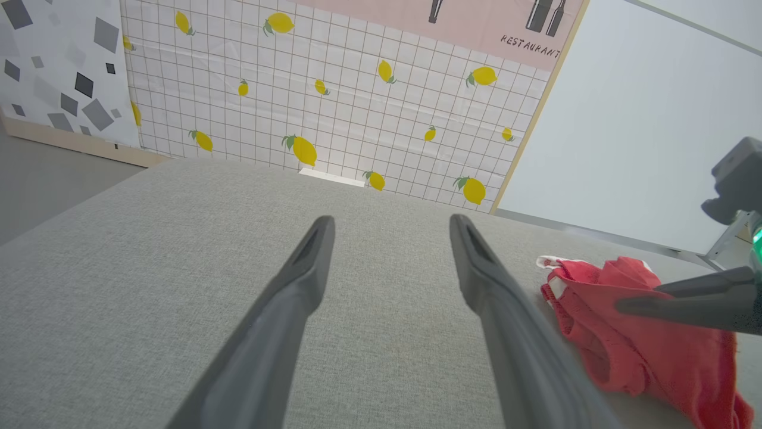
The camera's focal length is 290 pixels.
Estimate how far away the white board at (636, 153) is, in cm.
98.0
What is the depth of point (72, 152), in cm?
101.6
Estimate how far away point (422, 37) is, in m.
0.783
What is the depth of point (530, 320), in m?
0.064
